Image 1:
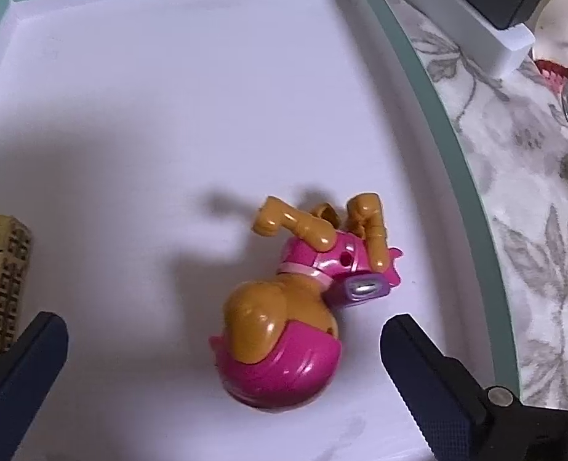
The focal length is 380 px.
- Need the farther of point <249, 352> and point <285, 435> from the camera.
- Point <285, 435>.
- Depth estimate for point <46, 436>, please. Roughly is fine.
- 0.11 m.
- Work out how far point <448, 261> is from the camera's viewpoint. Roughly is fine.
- 0.15 m.
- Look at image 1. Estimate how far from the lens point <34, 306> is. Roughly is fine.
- 0.12 m.
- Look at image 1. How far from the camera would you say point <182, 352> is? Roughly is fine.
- 0.13 m.
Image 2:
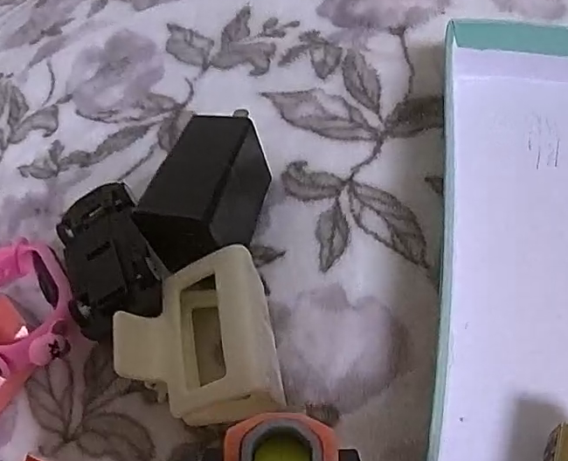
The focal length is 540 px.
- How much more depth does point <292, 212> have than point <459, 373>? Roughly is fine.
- 0.05 m.
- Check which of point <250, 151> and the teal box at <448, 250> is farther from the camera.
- Point <250, 151>.
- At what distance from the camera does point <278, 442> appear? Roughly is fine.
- 0.10 m.
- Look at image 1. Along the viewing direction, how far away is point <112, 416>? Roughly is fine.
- 0.11 m.
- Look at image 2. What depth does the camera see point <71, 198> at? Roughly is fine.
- 0.25 m.
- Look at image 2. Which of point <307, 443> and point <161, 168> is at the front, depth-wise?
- Point <307, 443>.
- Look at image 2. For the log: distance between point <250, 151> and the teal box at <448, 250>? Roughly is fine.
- 0.08 m.
